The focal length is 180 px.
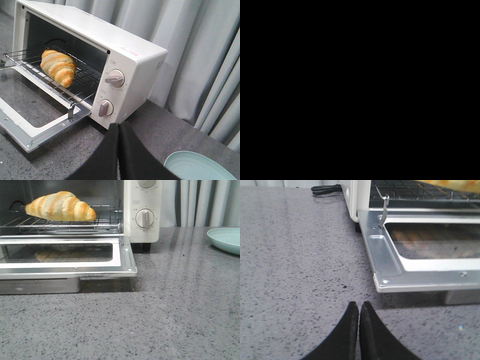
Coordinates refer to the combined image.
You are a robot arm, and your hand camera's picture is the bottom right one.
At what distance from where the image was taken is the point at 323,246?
271mm

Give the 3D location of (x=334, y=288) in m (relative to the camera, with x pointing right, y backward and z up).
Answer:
(-0.027, -0.199, -0.028)

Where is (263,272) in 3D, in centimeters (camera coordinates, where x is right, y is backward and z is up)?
(-11.2, -21.7, -1.2)

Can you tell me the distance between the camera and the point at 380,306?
18.2 cm

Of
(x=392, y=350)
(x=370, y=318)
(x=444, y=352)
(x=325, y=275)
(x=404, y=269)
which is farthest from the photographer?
(x=325, y=275)

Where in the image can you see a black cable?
(326, 188)

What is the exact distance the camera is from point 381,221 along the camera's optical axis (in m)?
0.243

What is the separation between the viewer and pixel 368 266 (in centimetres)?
23.5

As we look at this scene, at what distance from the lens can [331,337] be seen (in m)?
0.075

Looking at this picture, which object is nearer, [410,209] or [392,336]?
[392,336]

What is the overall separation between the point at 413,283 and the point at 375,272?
0.035m

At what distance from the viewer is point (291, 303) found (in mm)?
180

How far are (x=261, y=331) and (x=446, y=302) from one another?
17.3 centimetres

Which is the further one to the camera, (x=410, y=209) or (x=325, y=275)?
(x=410, y=209)

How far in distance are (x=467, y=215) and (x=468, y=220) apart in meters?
0.019

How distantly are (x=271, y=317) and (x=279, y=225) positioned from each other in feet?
0.657

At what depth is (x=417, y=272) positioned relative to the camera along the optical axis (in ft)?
0.566

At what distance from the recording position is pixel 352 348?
6.7 centimetres
